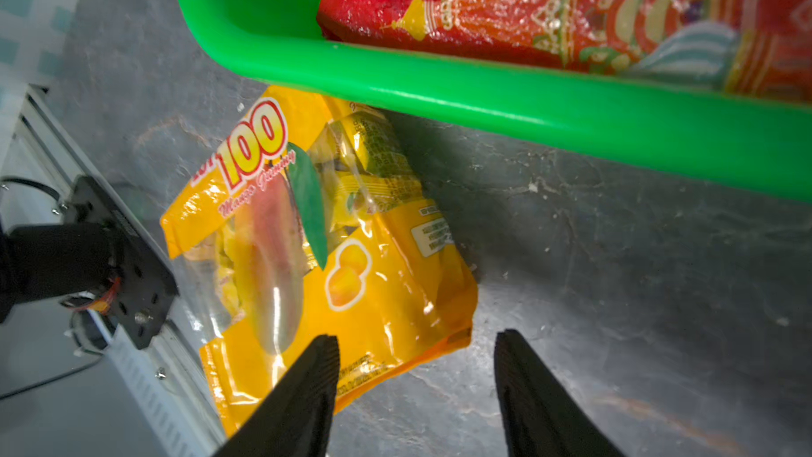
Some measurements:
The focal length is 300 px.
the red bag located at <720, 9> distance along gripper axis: 3 cm
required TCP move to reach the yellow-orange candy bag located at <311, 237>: left: 5 cm, up: 0 cm, forward: 6 cm
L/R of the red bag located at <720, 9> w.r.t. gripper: right
